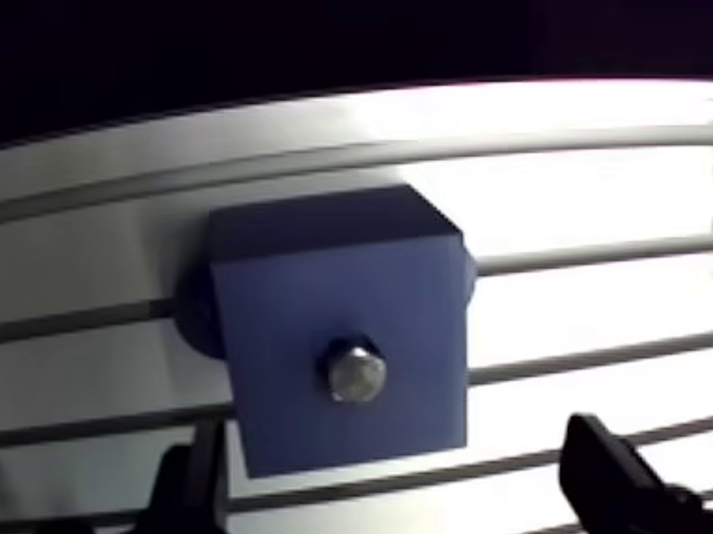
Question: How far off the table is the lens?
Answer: The camera is at 26.5 cm.

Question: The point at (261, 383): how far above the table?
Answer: Its height is 7.1 cm.

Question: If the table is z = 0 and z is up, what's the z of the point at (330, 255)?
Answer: Its height is 7.0 cm.

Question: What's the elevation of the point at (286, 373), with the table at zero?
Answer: It's 7.1 cm up.

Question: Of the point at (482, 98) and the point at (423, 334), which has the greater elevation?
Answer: It's the point at (423, 334).

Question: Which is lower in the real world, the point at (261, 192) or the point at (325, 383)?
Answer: It's the point at (261, 192).

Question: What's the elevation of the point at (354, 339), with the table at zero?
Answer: Its height is 7.2 cm.

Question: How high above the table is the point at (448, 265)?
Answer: Its height is 7.1 cm.

